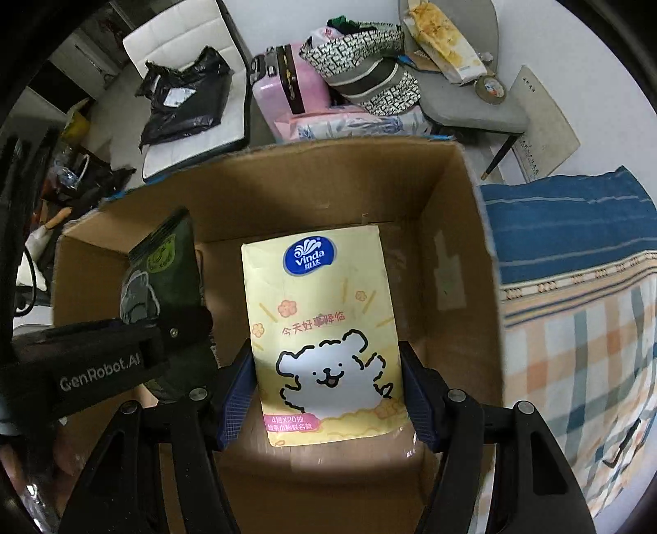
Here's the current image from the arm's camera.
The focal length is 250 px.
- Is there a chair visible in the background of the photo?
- Yes, there is.
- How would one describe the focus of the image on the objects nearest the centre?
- The objects near the centre are in reasonably sharp focus, with their printed details clearly legible.
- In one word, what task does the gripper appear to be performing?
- Packing
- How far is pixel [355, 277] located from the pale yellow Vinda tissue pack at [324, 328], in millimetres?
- 28 mm
